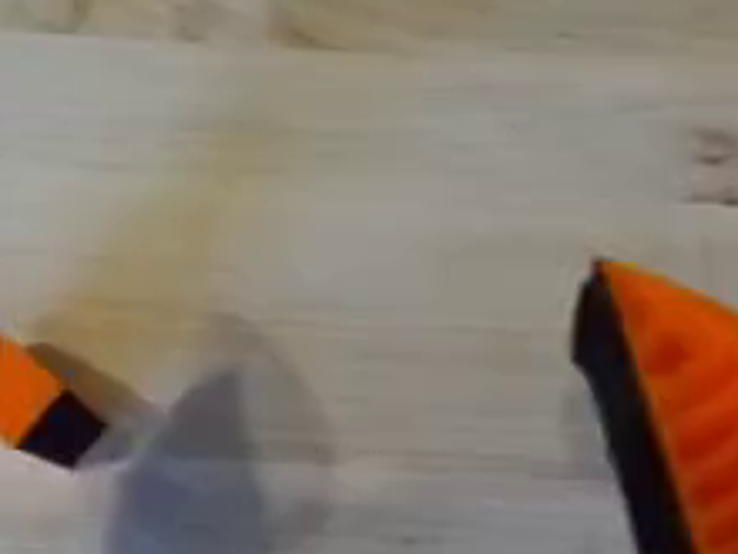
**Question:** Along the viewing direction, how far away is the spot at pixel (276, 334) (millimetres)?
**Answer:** 390 mm

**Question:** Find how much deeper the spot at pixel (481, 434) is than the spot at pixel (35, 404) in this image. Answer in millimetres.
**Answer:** 99 mm

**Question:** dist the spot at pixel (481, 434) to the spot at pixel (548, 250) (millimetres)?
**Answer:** 64 mm

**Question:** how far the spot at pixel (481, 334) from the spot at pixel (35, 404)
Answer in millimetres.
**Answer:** 157 mm

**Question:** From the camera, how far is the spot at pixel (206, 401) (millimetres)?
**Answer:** 383 mm

